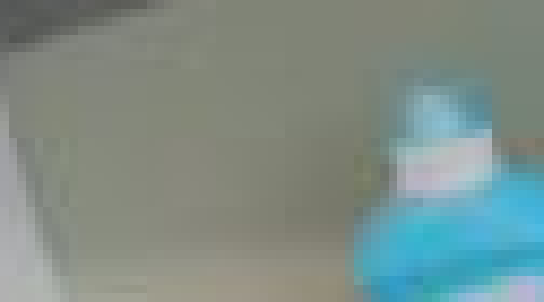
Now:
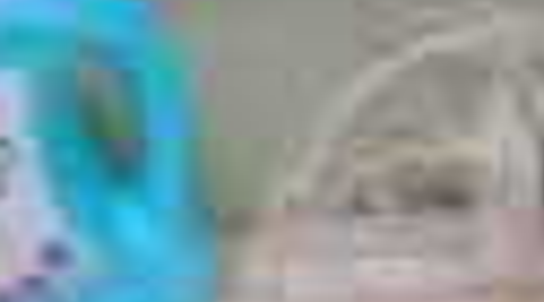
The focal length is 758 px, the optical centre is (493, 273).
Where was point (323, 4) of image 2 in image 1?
out of view
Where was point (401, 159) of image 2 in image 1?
out of view
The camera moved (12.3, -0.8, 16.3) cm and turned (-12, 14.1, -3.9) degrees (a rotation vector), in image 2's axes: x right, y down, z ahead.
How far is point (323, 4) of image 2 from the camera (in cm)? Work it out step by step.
Match in image 1: out of view, so can't triangulate
Depth by eye ~ 37.8 cm
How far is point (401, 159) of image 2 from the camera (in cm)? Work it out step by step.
Match in image 1: out of view, so can't triangulate
Depth by eye ~ 42.5 cm
